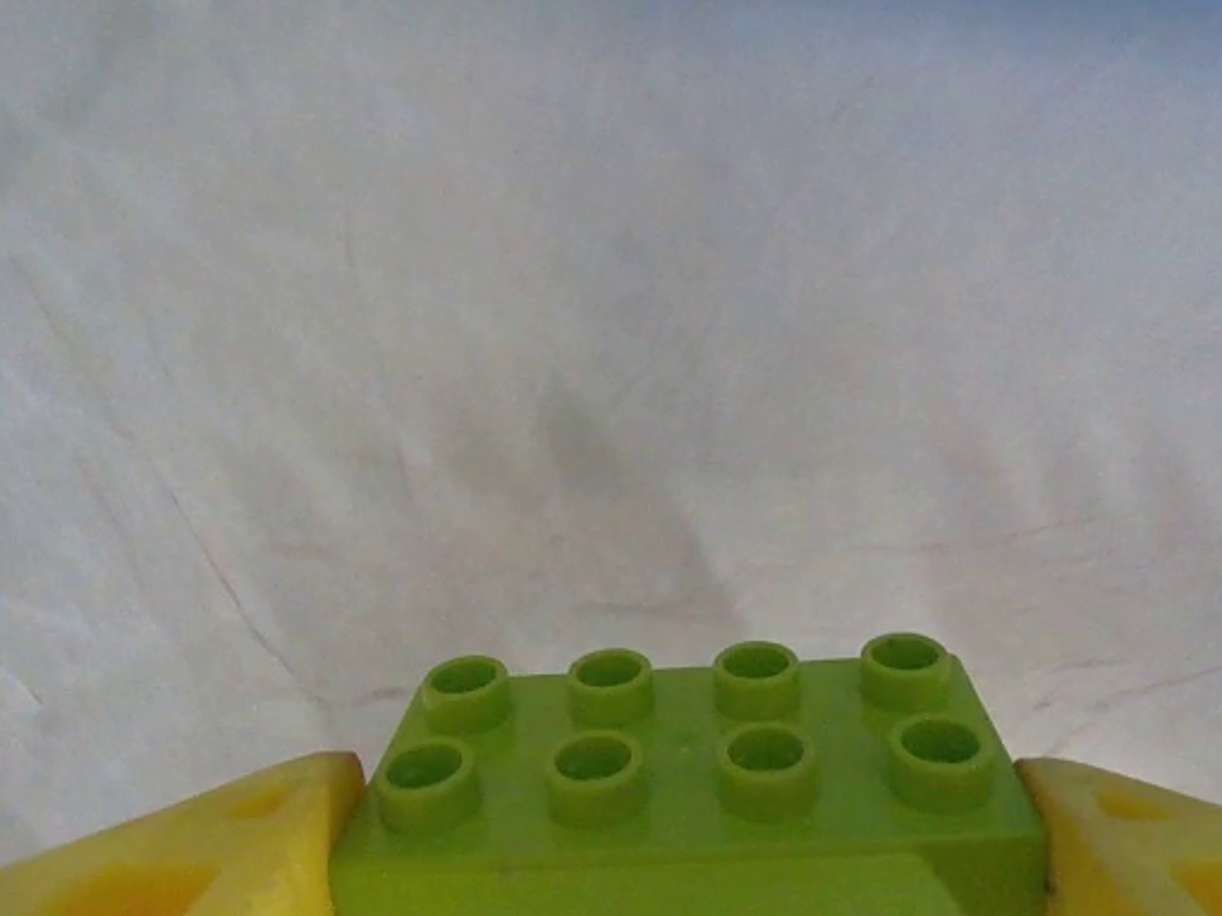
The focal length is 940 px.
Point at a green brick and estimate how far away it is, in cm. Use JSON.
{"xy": [761, 828], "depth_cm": 8.2}
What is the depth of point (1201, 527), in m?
0.16
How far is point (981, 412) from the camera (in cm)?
15.4
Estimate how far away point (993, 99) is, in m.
0.14
